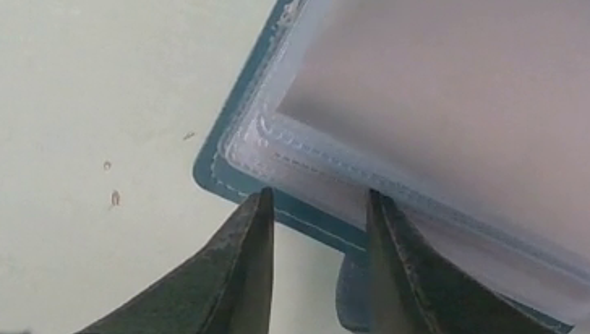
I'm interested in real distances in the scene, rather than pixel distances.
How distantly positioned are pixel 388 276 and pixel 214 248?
0.089 ft

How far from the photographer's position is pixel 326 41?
4.61 inches

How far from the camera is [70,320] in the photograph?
0.186 metres

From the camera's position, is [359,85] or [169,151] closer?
[359,85]

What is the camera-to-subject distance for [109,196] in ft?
0.553

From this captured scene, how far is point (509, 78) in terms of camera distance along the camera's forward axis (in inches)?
4.84

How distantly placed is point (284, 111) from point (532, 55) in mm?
45

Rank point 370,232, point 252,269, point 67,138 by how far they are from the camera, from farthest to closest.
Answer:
point 67,138
point 370,232
point 252,269

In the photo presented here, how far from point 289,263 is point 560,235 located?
0.222 ft

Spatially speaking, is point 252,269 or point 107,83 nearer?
point 252,269

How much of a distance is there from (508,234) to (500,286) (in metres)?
0.019

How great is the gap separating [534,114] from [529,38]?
0.014 m

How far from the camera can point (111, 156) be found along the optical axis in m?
0.163

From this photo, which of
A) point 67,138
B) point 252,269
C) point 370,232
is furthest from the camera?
point 67,138

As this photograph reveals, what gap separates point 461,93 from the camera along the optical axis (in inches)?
4.84

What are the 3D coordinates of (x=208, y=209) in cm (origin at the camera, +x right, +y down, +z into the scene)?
(-2.0, 1.0, 16.9)

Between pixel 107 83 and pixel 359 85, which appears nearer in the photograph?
pixel 359 85

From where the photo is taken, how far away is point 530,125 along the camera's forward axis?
0.126 metres

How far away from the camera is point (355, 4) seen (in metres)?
0.116

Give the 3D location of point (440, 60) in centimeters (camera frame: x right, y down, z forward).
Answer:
(2.6, -1.9, 12.1)

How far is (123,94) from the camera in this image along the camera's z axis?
0.511 feet

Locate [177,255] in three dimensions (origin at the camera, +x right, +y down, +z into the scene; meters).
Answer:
(-0.029, 0.021, 0.175)
